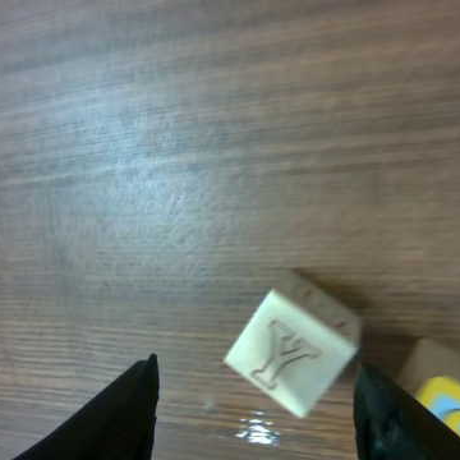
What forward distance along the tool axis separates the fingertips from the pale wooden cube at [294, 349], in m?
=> Looks like 0.029 metres.
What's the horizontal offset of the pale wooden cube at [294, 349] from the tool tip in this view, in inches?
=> Looks like 0.5 inches to the right.
